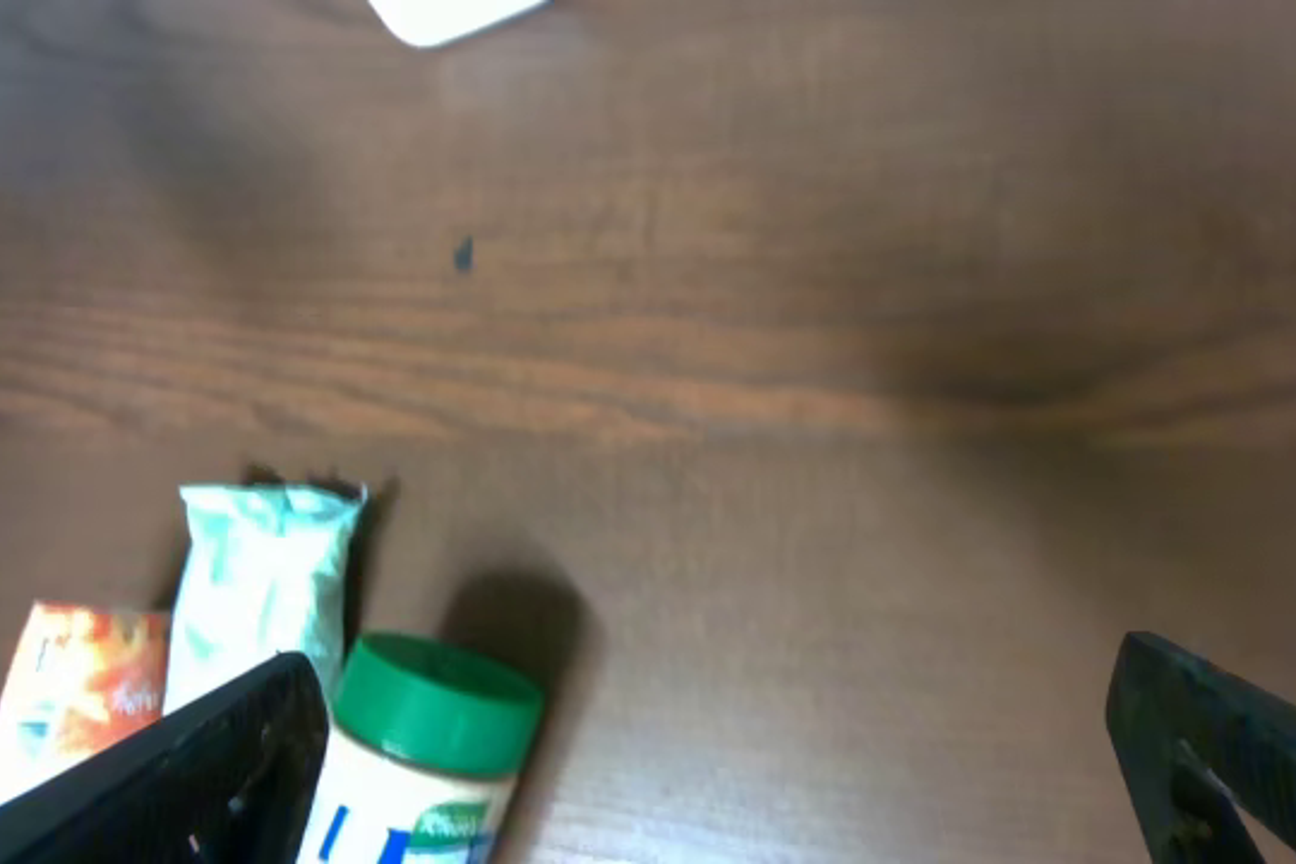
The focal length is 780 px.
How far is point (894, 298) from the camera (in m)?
0.304
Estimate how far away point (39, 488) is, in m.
0.367
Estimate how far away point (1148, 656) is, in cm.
8.8
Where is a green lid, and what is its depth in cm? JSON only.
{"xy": [438, 706], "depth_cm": 23.3}
